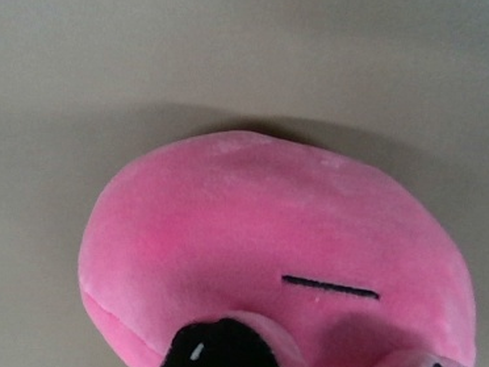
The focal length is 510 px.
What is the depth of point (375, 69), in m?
0.264
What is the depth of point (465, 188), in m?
0.294
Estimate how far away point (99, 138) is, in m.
0.289
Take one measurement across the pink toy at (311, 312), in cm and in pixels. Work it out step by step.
Actual size ≈ 14.4 cm
Edges: (124, 361), (467, 273)
Size in the image = √((467 - 124)² + (361 - 273)²) = 354 px
